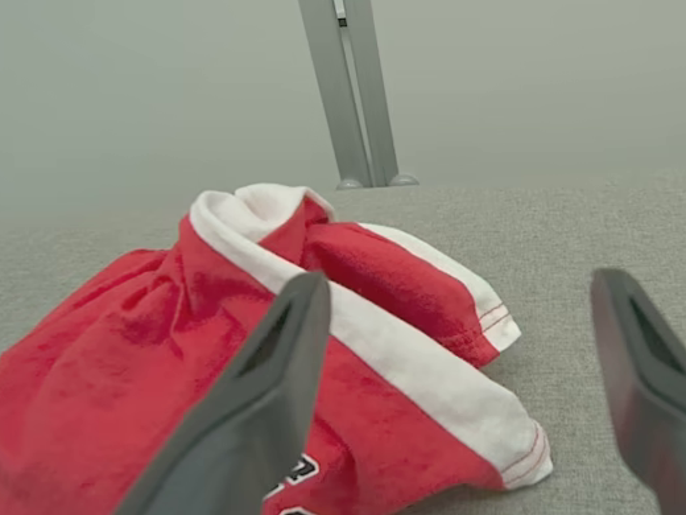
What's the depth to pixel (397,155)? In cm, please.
79.9 cm
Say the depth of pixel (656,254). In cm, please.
32.8 cm
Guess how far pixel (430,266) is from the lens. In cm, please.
25.7 cm
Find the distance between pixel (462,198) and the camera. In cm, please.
44.1 cm
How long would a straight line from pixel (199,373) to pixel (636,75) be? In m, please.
0.638 m
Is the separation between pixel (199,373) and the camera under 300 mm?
yes
